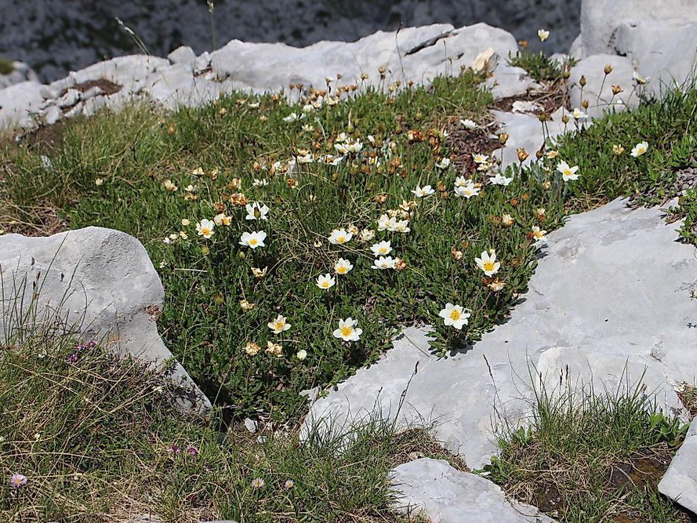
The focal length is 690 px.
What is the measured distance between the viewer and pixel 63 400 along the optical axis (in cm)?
328

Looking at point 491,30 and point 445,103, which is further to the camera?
point 491,30

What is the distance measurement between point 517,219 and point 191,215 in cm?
235

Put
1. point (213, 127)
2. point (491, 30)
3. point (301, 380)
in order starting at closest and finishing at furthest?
point (301, 380) < point (213, 127) < point (491, 30)

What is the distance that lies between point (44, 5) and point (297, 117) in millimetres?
15635

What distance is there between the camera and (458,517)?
2901 mm

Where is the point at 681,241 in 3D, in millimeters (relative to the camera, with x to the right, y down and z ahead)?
(2036, -120, 4182)

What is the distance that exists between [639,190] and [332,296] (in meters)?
2.25

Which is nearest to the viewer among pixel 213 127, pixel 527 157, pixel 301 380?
pixel 301 380

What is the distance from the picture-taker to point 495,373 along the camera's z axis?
3.79 m

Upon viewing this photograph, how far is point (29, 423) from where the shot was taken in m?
3.12

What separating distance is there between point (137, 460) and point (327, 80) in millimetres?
3756

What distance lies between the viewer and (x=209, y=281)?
4482 mm

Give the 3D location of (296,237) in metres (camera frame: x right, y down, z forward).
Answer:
(-0.34, -0.16, 4.59)

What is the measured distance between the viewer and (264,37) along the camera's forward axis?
65.2ft

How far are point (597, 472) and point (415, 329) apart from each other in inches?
59.3

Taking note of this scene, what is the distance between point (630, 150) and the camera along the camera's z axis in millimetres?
5026

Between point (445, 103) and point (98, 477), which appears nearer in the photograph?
point (98, 477)

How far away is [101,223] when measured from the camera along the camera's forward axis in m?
5.24

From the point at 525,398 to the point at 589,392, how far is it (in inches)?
12.6

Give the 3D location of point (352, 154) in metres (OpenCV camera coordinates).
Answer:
(0.03, -0.78, 5.05)

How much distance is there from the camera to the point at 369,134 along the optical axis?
597cm

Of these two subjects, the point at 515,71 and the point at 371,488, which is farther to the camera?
the point at 515,71
